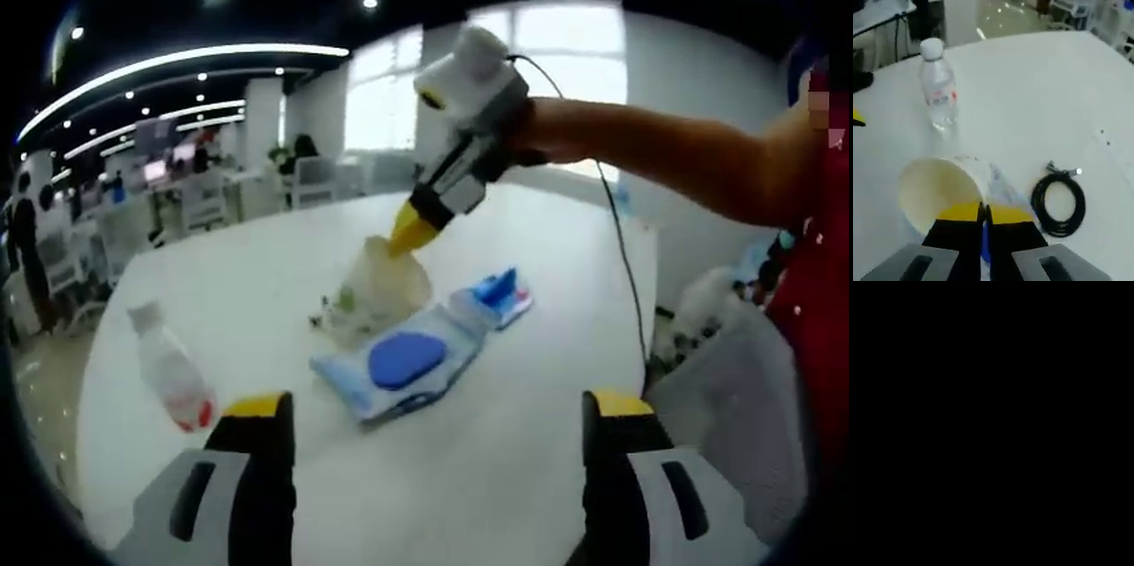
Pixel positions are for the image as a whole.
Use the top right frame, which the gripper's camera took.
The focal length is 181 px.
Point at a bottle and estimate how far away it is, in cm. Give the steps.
Position in the image: (939, 94)
Endpoints: (921, 88), (954, 79)
Apparent size = √((954 - 921)² + (88 - 79)²) = 34 px
True size ≈ 5.4 cm
Depth = focal length × true size / apparent size = 181 × 5.4 / 34 = 28.7 cm
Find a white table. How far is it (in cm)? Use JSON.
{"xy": [1047, 119], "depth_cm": 38.0}
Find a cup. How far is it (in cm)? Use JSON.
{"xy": [939, 192], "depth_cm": 12.7}
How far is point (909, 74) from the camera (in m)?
0.468
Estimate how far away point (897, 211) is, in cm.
24.8
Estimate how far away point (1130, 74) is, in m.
0.556
